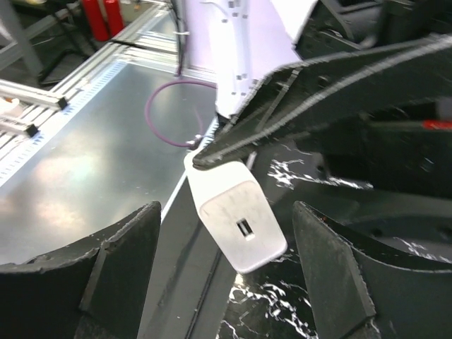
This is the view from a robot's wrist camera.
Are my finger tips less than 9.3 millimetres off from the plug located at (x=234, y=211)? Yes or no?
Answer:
No
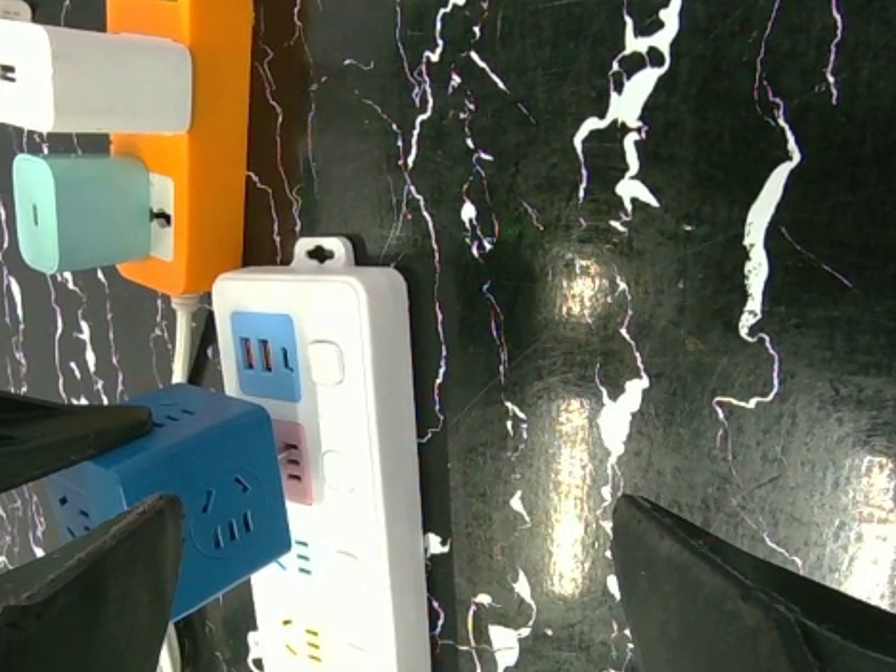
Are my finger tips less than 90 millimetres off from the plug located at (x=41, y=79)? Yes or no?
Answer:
No
